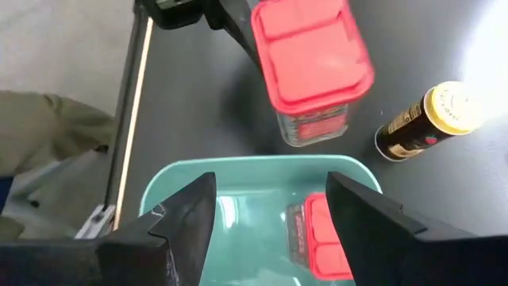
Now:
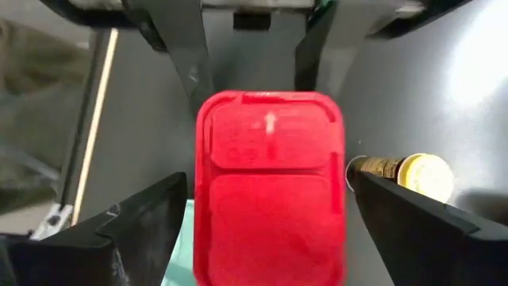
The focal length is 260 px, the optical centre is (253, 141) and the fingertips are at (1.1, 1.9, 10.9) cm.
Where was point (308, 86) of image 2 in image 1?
out of view
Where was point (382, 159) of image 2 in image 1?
[405, 109]
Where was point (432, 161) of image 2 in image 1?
[455, 85]
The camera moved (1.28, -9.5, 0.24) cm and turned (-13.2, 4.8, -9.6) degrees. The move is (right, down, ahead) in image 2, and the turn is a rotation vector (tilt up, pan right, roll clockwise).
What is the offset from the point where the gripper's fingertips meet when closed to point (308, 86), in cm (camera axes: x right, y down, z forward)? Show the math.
Same point in image 1: out of view, so can't triangulate
Depth by eye ≈ 13.0 cm
Right of the camera = (x - centre x) × depth / focal length = (308 - 253) × 13.0 / 260 = 2.8 cm
Down from the camera = (y - centre y) × depth / focal length = (86 - 141) × 13.0 / 260 = -2.8 cm
From the fingertips = (right, down, depth) - fingertips = (2.8, -2.8, 13.0) - (1.1, 1.9, 10.9) = (1.7, -4.7, 2.1) cm
If I closed now, would that point be between the fingertips? no
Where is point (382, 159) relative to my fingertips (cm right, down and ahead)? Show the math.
Same point in image 1: (405, 109)
Lens distortion: small
Without the rotation = (405, 109) rotated by (13.2, -4.8, 9.6) degrees = (391, 73)
Shift in y = 73 - 159 = -86 px
Pixels from centre = 73 - 141 = -68 px
Depth = (focal length × move down - pixels from centre × move ahead) / shift = (260 × (-9.5) - (-68) × 0.24) / (-86) = (-2470 - (-16.32)) / (-86) = -2453.68 / (-86) = 28.5 cm
Right of the camera ≈ 14.3 cm
Down from the camera ≈ 2.0 cm
From the fingertips = (right, down, depth) - fingertips = (14.3, 2.0, 28.5) - (1.1, 1.9, 10.9) = (13.2, 0.1, 17.6) cm
If I closed now, would that point be between the fingertips? no
